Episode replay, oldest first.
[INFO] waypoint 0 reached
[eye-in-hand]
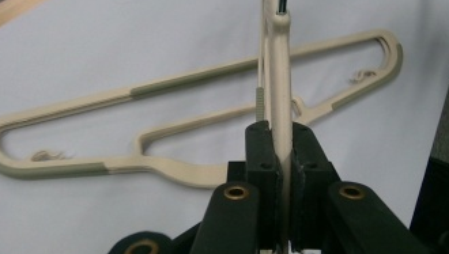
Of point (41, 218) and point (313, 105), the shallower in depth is point (41, 218).
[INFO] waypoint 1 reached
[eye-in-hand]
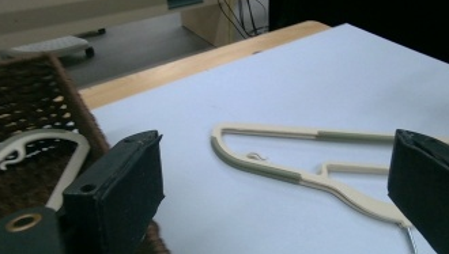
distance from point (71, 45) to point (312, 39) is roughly 153.1 centimetres
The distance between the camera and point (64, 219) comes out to 6.9 centimetres.
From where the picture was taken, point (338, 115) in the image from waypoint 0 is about 26.7 centimetres away.
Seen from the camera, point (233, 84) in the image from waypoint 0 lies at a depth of 29.9 centimetres.
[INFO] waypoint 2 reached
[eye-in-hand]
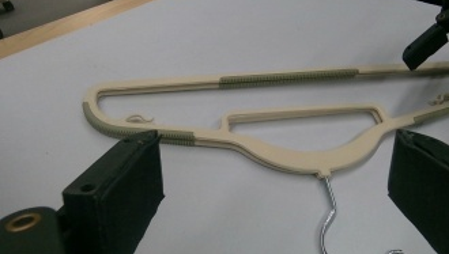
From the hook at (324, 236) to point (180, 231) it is 9.9 centimetres.
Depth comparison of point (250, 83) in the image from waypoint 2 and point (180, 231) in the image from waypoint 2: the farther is point (250, 83) in the image from waypoint 2.
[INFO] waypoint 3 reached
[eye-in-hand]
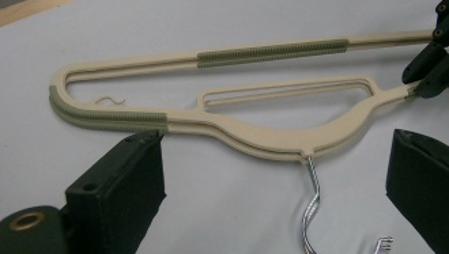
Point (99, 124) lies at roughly 24.7 centimetres from the camera.
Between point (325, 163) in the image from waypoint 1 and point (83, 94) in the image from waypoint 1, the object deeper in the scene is point (83, 94) in the image from waypoint 1.
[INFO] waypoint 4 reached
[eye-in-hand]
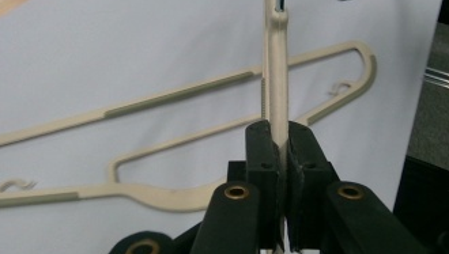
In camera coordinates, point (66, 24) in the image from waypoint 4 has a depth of 37.9 centimetres.
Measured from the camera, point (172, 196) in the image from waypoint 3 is 20.6 centimetres away.
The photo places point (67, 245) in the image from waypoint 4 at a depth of 22.3 centimetres.
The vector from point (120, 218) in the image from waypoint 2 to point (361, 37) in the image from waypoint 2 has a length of 39.4 centimetres.
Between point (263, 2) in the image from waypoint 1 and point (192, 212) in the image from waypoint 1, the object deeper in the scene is point (263, 2) in the image from waypoint 1.
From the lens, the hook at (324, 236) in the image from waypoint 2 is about 19.7 centimetres away.
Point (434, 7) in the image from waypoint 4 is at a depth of 35.3 centimetres.
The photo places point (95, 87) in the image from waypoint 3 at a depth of 28.4 centimetres.
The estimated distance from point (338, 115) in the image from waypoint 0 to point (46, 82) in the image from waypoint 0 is 30.0 centimetres.
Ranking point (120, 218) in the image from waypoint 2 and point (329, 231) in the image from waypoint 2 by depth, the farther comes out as point (329, 231) in the image from waypoint 2.
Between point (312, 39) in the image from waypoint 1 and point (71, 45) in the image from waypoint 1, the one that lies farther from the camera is point (71, 45) in the image from waypoint 1.
